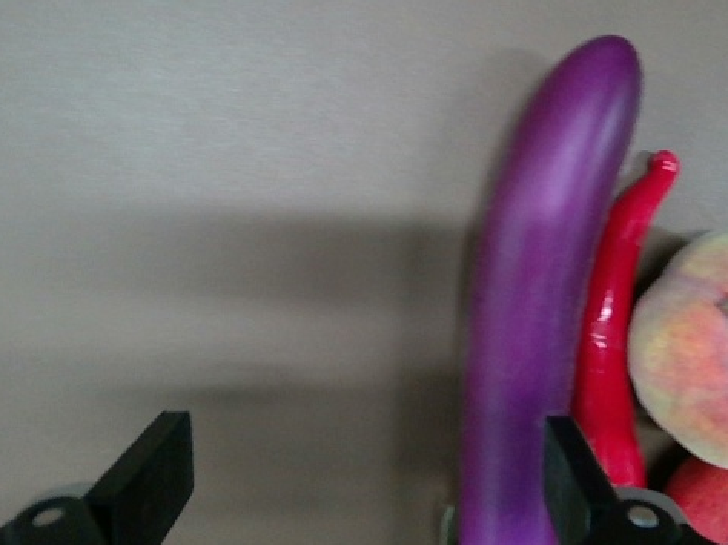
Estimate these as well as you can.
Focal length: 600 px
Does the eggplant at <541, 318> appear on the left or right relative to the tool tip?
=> right
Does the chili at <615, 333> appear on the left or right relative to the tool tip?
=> right
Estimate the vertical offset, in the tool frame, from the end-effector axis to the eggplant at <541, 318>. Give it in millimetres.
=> up: 25 millimetres
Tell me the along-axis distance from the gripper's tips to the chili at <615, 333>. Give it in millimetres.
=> 51 millimetres
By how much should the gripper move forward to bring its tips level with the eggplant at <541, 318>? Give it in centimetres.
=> 2.1 centimetres
